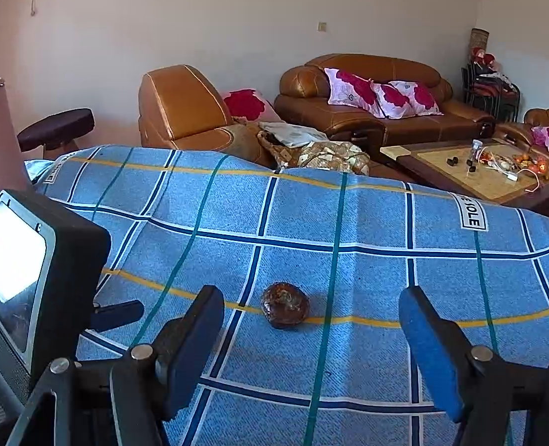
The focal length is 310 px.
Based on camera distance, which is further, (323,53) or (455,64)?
(455,64)

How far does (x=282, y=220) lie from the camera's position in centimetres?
32.3

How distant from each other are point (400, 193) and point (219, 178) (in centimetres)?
21.3

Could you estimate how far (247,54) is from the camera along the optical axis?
231.4 cm

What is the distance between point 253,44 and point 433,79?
6.549 feet

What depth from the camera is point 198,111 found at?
1191mm

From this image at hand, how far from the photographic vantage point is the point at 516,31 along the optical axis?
93.79 inches

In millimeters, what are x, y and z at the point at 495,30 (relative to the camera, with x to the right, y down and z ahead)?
(2864, -2576, 2660)

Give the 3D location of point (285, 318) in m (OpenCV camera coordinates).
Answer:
(0.008, 0.078, 0.243)

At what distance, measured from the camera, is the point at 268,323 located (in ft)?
0.844

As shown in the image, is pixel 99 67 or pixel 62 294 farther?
pixel 99 67

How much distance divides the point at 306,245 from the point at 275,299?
7.8 centimetres

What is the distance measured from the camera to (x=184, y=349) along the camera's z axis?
0.273ft

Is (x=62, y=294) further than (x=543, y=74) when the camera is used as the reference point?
No

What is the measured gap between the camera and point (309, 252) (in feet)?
1.001

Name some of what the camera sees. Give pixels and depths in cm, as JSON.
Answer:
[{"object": "coffee table", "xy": [480, 173], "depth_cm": 129.2}]

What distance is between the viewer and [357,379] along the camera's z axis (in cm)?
20.4

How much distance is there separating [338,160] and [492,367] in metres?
1.240
